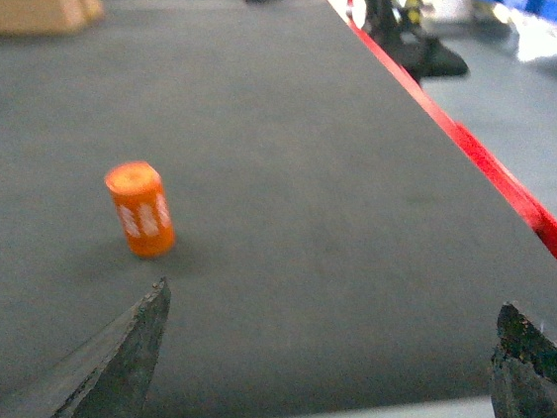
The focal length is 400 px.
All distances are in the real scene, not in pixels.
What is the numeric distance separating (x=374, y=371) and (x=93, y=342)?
28.3cm

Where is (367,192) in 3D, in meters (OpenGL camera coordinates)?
(0.106, 0.019, -0.475)

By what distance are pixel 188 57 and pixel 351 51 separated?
1.237ft

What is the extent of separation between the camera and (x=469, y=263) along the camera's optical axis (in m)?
0.384

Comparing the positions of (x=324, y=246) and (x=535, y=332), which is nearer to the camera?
(x=535, y=332)

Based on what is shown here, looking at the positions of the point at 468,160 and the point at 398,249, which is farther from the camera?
the point at 468,160

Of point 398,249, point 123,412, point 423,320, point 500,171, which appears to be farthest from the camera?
point 500,171

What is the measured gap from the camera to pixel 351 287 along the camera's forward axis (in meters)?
0.360

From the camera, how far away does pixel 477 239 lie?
41.1 cm

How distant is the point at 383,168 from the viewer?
20.46 inches

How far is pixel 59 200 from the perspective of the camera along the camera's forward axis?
46.2cm

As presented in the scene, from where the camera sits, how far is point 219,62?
0.867 metres

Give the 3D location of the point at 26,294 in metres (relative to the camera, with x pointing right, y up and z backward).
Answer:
(-0.225, -0.076, -0.353)

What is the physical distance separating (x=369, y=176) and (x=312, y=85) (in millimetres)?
325

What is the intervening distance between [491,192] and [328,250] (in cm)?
22.7

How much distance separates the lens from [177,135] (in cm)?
59.5

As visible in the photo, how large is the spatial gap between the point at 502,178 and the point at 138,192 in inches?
17.19

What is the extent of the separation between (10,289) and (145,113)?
0.377 meters

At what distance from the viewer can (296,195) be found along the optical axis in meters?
0.470

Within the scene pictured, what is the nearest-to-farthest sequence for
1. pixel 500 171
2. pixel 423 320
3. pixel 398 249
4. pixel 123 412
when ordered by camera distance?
pixel 123 412 < pixel 423 320 < pixel 398 249 < pixel 500 171

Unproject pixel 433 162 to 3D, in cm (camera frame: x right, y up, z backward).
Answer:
(20.8, 6.2, -53.2)

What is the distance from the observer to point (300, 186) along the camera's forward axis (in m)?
0.484

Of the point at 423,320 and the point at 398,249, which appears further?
the point at 398,249
